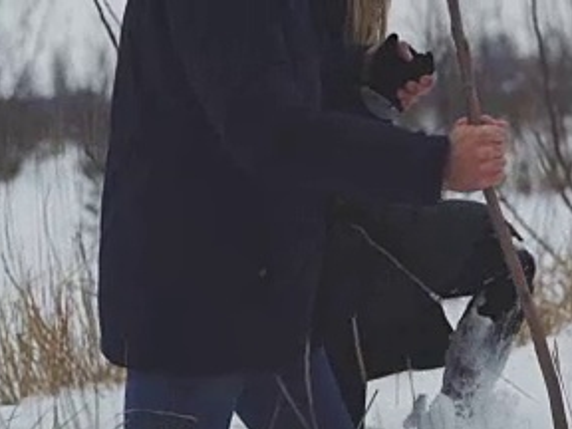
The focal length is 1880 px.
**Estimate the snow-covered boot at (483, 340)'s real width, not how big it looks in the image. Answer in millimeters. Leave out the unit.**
110

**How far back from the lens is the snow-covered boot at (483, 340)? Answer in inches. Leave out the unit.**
135.4

